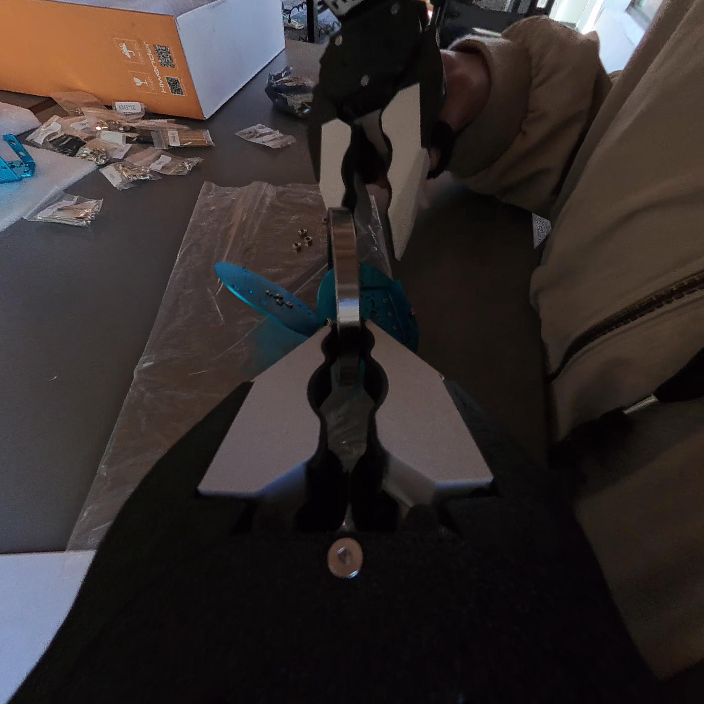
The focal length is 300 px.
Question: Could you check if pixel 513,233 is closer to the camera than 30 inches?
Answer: Yes

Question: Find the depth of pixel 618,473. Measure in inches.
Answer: 5.7 inches

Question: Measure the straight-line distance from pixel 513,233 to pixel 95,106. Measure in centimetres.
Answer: 49.9 centimetres

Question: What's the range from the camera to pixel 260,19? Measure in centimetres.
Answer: 43.7 centimetres

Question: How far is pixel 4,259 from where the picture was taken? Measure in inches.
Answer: 8.9 inches

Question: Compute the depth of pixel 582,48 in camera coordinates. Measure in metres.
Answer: 0.223 metres

